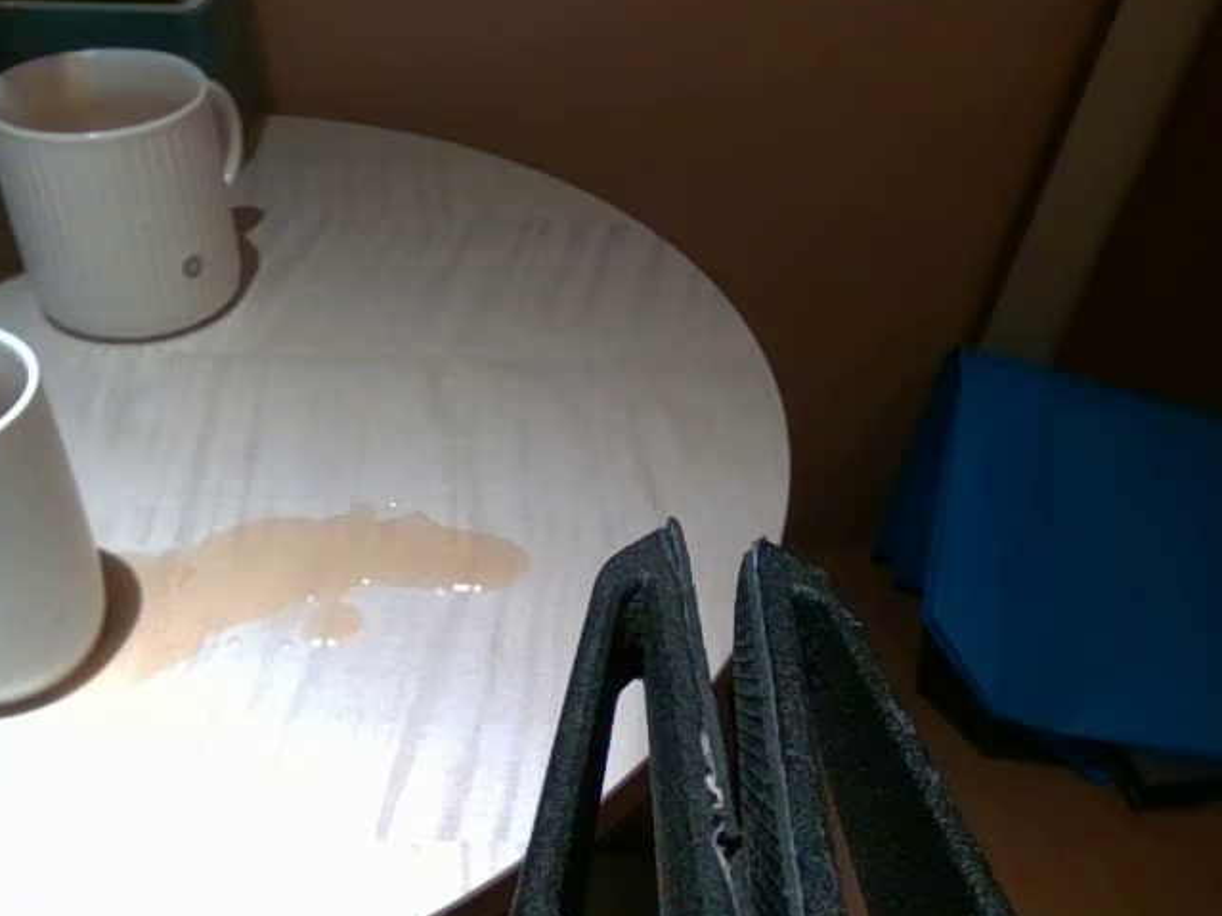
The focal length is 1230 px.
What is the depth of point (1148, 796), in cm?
72.9
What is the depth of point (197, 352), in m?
0.537
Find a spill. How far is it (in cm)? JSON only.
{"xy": [272, 567], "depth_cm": 43.9}
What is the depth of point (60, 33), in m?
0.589
